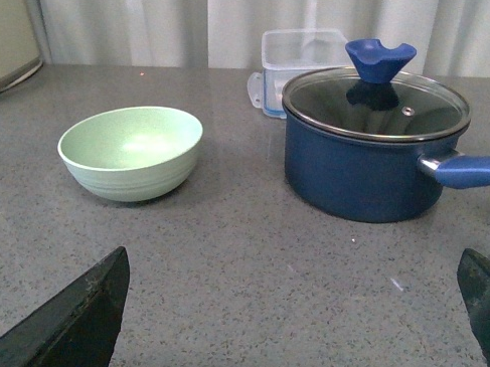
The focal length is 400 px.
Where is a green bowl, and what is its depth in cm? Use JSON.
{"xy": [130, 154], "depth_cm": 42.9}
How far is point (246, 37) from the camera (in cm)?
71.5
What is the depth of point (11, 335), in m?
0.069
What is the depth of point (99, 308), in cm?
8.3
